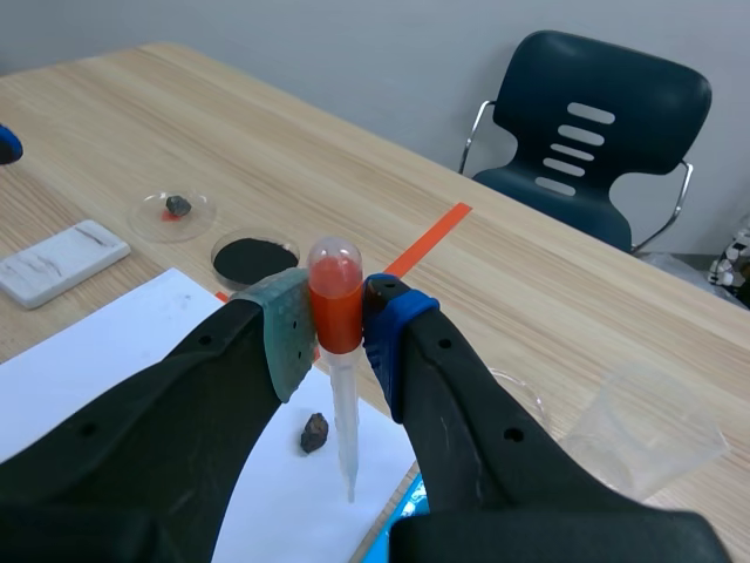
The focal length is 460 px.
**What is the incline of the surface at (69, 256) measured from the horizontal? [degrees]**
3°

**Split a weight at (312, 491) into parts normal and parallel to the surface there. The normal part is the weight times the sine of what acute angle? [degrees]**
89°

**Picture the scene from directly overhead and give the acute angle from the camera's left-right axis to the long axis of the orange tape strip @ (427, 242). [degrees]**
55°

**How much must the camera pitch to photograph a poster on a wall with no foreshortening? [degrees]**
45°

